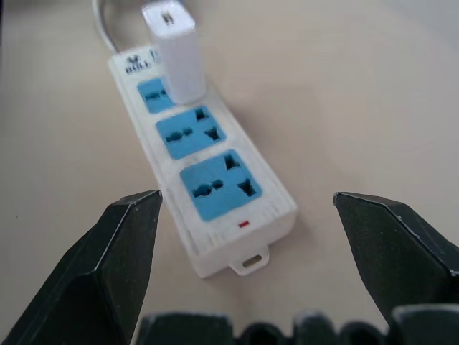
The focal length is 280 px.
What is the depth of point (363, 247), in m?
0.086
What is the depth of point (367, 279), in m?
0.083
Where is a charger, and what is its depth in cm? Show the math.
Position in the image: (174, 52)
Edge pixels: (160, 56), (197, 44)
Apparent size = √((197 − 160)² + (56 − 44)²) = 39 px
Actual size ≈ 2.3 cm
Depth = focal length × actual size / apparent size = 280 × 2.3 / 39 = 16.5 cm
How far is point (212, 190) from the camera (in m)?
0.154
